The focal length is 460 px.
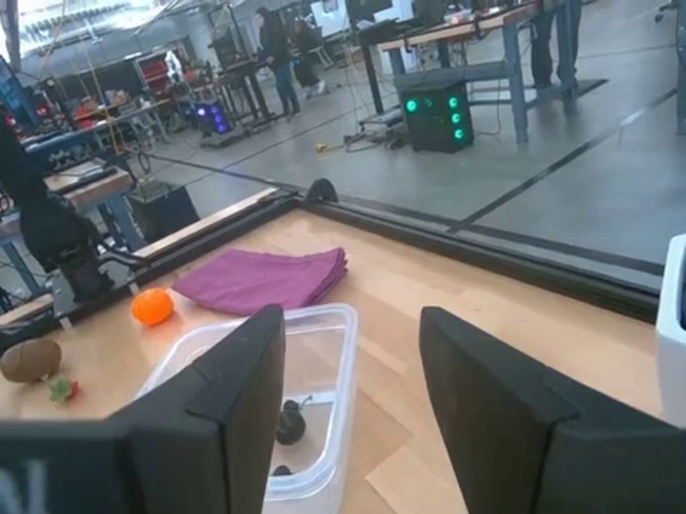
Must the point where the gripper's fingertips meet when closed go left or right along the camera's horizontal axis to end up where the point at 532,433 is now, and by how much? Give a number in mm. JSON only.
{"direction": "right", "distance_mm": 22}

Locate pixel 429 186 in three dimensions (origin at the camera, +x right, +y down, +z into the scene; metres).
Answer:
(0.569, -0.472, 3.125)

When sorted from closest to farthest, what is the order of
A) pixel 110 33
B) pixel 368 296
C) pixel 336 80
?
1. pixel 368 296
2. pixel 110 33
3. pixel 336 80

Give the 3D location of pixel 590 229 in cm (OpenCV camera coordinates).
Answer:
(109.0, -12.4, 210.7)

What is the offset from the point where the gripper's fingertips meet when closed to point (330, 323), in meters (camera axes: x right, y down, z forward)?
(-0.014, 0.037, 0.278)

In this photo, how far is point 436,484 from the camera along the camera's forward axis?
30.6cm

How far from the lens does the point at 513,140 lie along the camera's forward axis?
3.40 m

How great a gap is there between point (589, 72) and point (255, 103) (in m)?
3.10

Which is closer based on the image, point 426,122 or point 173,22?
point 426,122

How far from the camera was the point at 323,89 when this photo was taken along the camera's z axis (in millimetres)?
4764

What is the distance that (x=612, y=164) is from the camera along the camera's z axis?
2641 millimetres

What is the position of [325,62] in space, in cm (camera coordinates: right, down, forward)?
(-18.7, -198.4, 469.3)

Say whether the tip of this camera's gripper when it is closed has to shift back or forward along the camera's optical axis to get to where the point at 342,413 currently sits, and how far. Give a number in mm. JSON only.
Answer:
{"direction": "forward", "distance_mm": 188}

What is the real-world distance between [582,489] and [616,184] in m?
2.75

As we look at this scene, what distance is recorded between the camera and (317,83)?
4.76m

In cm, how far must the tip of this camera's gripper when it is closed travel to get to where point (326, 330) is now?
28.6

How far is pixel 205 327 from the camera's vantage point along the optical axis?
420mm

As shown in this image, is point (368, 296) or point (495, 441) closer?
point (495, 441)

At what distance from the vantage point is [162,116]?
4.51 m

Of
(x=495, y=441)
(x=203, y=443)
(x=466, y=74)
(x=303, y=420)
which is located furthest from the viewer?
(x=466, y=74)

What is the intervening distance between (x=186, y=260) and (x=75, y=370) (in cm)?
25.2

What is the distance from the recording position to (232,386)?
0.07 m

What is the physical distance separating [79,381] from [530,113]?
12.882 ft

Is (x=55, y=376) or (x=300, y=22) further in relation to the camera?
(x=300, y=22)

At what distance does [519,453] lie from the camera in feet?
0.22

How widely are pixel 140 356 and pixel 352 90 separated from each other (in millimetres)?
4528

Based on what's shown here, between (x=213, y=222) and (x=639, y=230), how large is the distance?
1.87m
